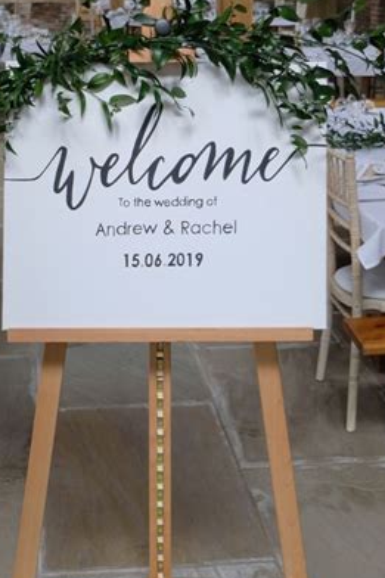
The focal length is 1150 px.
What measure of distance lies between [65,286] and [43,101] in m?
0.35

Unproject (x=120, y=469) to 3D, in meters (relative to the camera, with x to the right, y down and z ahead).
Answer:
(-0.23, 0.57, 3.62)

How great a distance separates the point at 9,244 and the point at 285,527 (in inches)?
31.0

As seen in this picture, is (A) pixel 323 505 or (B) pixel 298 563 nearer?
(B) pixel 298 563

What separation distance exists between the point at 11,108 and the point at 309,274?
2.13ft

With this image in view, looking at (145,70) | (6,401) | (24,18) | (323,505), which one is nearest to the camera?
(145,70)

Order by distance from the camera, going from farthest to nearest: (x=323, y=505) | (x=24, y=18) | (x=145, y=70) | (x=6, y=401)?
1. (x=24, y=18)
2. (x=6, y=401)
3. (x=323, y=505)
4. (x=145, y=70)

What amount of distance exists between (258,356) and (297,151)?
421 mm

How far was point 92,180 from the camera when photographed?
7.18 feet

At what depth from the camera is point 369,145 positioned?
482 cm

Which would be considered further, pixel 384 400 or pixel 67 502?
pixel 384 400

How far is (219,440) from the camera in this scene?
12.7 feet

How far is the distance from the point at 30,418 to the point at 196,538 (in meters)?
1.05

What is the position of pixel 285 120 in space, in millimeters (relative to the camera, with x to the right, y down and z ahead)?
(176, -320, 2181)

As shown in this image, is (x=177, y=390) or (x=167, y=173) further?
(x=177, y=390)

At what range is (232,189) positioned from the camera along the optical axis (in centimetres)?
221

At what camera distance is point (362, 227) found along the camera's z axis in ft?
12.4

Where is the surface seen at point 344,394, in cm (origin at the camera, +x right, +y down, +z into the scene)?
(56, 39, 425)

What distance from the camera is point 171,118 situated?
2170 mm

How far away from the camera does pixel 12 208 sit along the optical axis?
7.18 feet

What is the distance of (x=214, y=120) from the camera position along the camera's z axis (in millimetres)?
2179

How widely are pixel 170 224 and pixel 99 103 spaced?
268 millimetres

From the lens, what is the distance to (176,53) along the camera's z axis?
2153 mm
